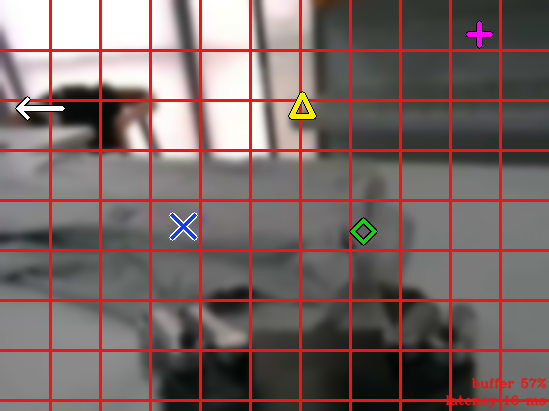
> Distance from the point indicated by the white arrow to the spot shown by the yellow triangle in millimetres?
1977 mm
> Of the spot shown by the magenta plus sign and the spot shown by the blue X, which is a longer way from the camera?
The spot shown by the magenta plus sign
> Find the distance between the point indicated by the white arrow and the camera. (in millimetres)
2366 mm
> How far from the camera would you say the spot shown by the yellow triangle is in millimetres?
1188 mm
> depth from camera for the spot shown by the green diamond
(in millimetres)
365 mm
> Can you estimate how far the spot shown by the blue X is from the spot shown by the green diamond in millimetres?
181 mm
